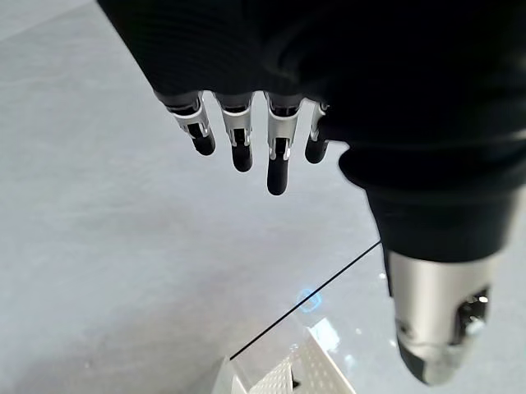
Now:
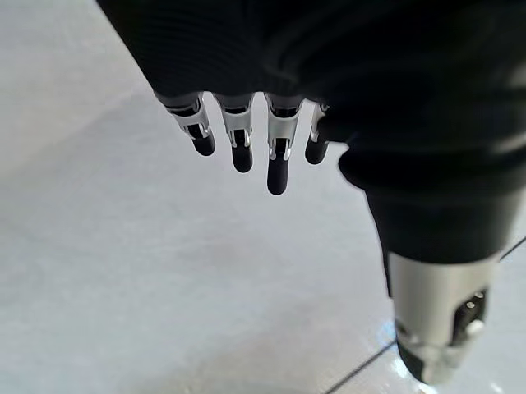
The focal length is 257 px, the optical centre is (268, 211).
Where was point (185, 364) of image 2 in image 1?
[85, 339]
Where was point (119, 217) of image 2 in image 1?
[1, 176]
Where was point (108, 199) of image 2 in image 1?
out of view
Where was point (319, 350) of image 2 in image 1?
[231, 315]
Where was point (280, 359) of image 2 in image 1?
[192, 326]
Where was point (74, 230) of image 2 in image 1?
out of view
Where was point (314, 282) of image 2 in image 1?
[231, 251]
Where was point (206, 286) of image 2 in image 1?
[113, 256]
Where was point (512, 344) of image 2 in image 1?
hidden
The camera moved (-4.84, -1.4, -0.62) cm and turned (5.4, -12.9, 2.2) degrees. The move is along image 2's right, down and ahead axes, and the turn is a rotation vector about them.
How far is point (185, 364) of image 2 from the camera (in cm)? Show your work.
Match in image 1: (85, 339)
Lens distortion: small
Corrected for the turn = (85, 339) rotated by (-5.4, 12.9, -2.2) degrees = (160, 358)
Disparity in x = 160 - 185 = -25 px
Pixels from centre = 160 - 268 = -108 px
Depth = (focal length · move right - pixels from centre · move ahead) / disparity = (257 · (-4.84) - (-108) · (-0.62)) / (-25) = (-1243.88 - 66.96) / (-25) = -1310.84 / (-25) = 52.4 cm
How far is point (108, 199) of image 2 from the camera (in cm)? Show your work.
Match in image 1: out of view, so can't triangulate
Depth by eye ≈ 68.8 cm
